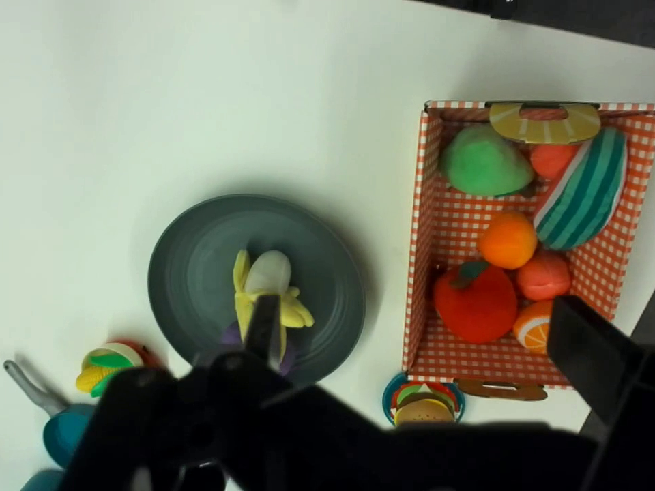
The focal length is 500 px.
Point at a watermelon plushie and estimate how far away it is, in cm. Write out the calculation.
Pixel: (585, 194)
Edge pixels: (551, 249), (625, 138)
Span in the image = sqrt((625 - 551)^2 + (249 - 138)^2) = 133 px
Physical span: about 11.5 cm
Distance = focal length * physical span / span in the image = 500 * 11.5 / 133 = 43.2 cm
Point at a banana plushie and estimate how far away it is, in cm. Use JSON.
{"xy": [271, 272], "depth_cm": 54.3}
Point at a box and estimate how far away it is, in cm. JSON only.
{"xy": [419, 232], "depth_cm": 45.4}
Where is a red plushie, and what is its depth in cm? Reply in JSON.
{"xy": [476, 303], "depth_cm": 48.5}
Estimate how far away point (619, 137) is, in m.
0.399
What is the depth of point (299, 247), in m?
0.571
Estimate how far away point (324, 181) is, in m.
0.546
